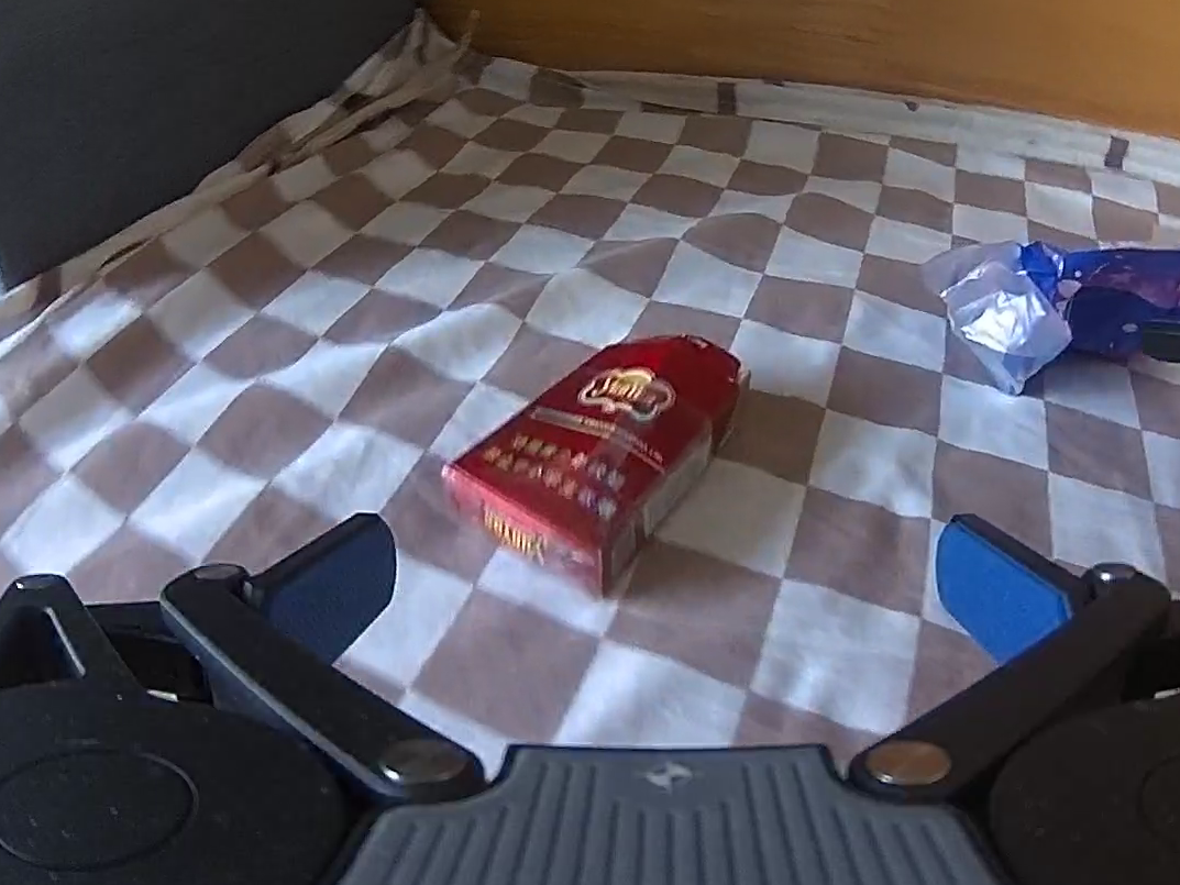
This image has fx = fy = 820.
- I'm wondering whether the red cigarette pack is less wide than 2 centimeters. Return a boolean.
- false
